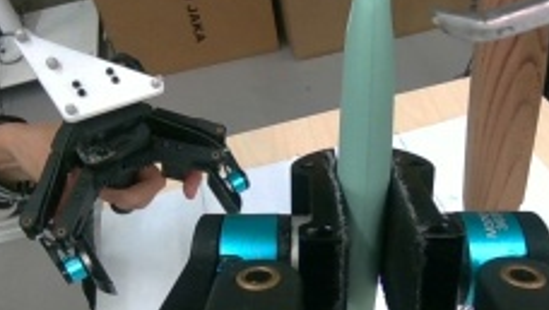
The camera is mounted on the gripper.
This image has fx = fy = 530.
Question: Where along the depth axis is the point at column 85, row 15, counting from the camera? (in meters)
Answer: 2.455

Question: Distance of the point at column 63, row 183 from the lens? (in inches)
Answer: 14.0

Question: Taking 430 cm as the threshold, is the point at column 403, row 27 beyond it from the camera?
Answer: No.

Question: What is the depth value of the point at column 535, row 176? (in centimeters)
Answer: 56.1

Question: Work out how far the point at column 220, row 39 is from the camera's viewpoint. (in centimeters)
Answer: 205.5

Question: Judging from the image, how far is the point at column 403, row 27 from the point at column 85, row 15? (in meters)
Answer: 1.430

